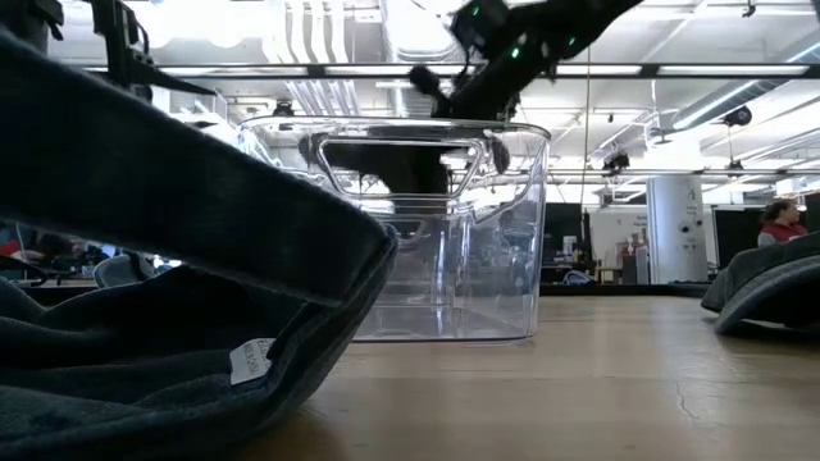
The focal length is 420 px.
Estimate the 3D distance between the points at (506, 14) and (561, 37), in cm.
9.0
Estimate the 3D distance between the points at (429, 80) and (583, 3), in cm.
19.7
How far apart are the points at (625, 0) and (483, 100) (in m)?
0.194
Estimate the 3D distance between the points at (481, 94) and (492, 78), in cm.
2.3
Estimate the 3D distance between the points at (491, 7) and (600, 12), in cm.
13.4
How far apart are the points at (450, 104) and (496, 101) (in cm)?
6.4
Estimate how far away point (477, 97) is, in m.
0.543
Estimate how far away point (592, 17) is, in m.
0.484
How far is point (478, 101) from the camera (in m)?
0.544
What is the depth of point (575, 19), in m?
0.489
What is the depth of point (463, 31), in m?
0.568
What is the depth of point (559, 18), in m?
0.487
